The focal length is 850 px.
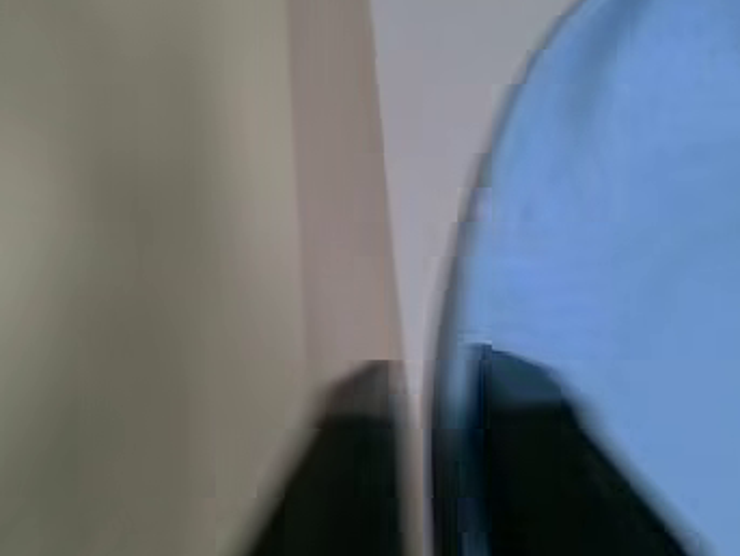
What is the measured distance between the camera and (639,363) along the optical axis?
0.422ft

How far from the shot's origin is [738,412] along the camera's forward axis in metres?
0.135

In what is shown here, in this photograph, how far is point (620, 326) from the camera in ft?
0.422

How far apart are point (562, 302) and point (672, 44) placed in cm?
4.9

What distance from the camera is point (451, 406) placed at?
0.088 metres

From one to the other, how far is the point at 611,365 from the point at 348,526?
0.067 m

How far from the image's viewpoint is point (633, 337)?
0.129 metres

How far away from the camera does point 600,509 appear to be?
0.074 m

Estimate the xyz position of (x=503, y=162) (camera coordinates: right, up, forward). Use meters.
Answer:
(0.018, 0.016, 0.120)

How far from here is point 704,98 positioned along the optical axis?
14.5 centimetres

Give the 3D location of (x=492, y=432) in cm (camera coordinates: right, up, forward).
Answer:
(1.2, -1.5, 8.2)

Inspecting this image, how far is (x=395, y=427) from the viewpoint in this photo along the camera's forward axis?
0.259ft

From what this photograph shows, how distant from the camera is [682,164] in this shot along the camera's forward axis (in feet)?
0.465

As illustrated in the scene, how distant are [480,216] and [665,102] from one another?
0.046 m

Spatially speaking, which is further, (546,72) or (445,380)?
(546,72)

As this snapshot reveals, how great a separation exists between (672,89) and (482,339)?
6.0cm

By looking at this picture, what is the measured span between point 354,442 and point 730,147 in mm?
102

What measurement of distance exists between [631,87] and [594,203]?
2.1 cm

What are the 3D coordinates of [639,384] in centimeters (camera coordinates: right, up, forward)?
(4.0, -1.6, 12.8)

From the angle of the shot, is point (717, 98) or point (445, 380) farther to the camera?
point (717, 98)
